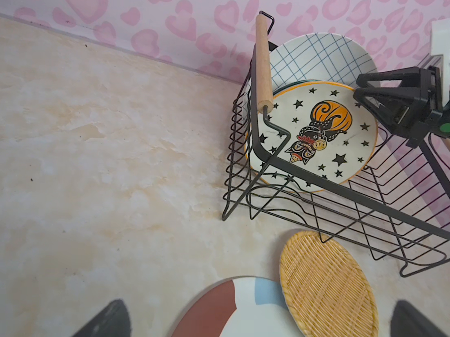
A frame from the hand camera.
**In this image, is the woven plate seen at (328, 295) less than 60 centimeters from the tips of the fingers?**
yes

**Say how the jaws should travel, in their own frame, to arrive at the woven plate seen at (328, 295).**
right 11.4 centimeters; down 27.3 centimeters; forward 22.5 centimeters

